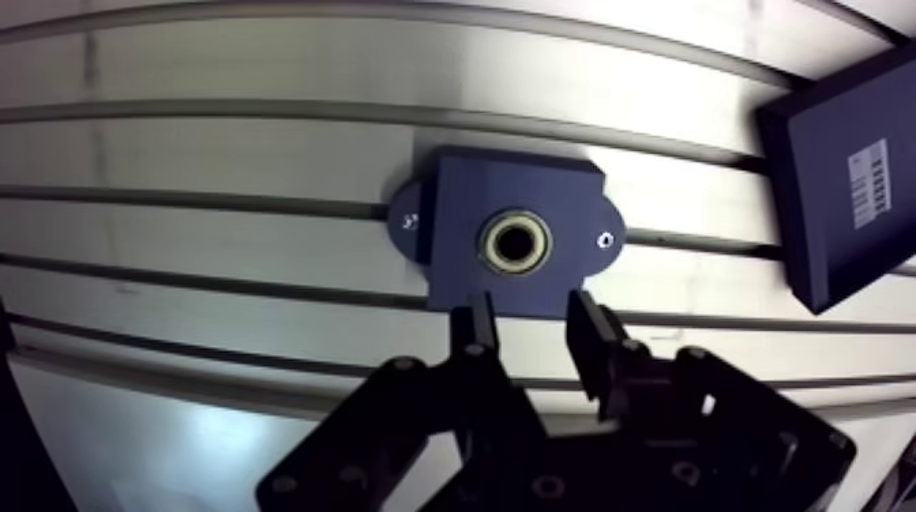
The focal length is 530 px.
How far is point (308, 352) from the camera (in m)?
0.297
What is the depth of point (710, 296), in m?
0.279
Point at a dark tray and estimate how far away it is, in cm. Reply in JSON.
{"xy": [818, 232], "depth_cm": 22.9}
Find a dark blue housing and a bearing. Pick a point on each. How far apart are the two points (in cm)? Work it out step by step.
Dark blue housing: at (573, 206), depth ~ 23.1 cm
Bearing: at (492, 243), depth ~ 23.7 cm
Difference across the image ~ 4.0 cm
Depth difference = 23.7 - 23.1 = 0.6 cm
Straight-line distance = sqrt(difference across the image**2 + depth difference**2) = sqrt(4.0**2 + 0.6**2) = 4.0 cm
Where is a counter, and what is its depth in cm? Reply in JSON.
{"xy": [205, 177], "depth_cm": 25.1}
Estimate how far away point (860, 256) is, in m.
0.257
